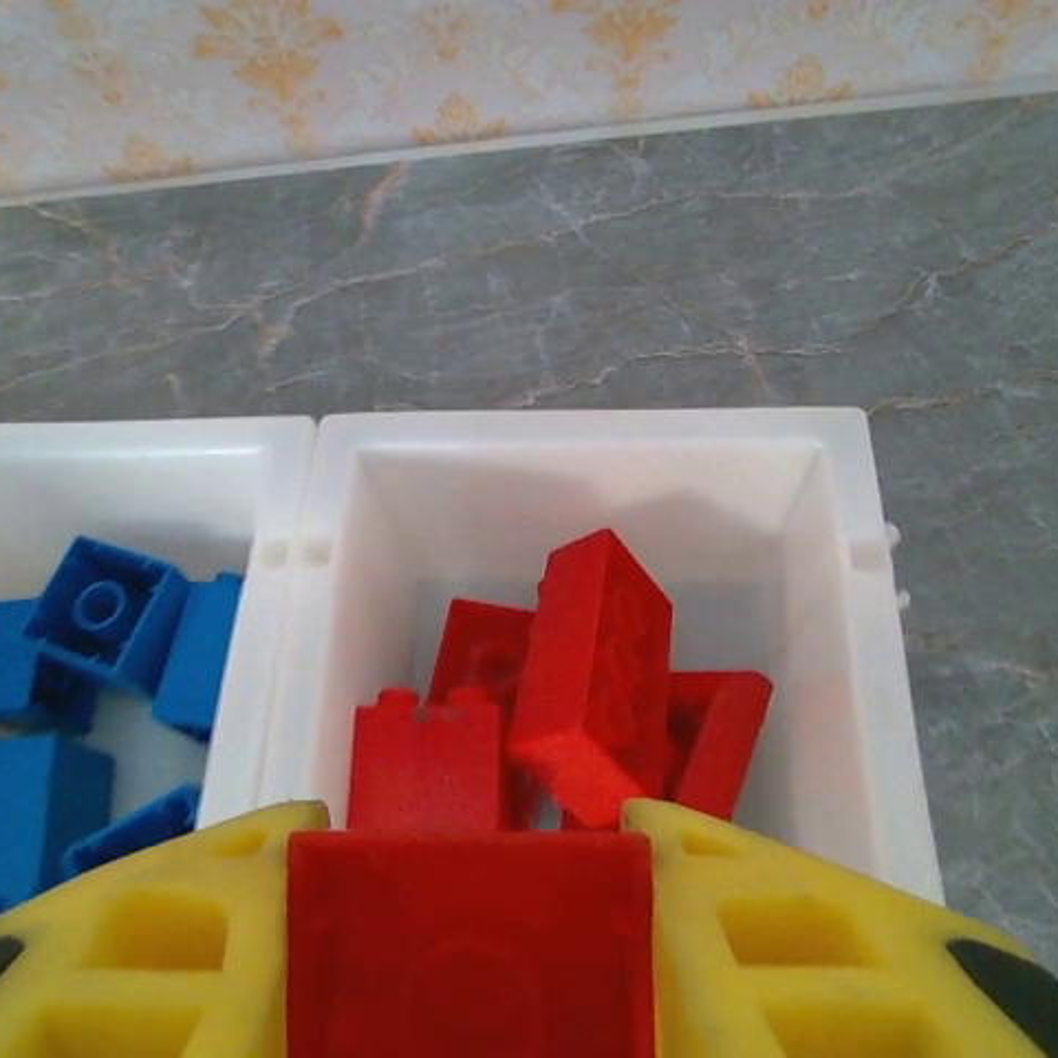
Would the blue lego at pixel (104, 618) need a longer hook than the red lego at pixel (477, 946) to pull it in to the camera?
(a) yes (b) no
a
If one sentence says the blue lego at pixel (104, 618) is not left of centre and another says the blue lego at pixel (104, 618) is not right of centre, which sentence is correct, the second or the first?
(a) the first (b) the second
b
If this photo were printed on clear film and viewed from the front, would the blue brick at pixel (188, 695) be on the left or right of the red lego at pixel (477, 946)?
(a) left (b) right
a
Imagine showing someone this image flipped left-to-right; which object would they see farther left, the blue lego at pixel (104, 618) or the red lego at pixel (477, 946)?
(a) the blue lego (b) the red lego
b
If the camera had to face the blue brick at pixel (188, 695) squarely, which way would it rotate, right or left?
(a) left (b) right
a
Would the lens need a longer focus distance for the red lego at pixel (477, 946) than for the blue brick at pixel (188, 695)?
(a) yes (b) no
b
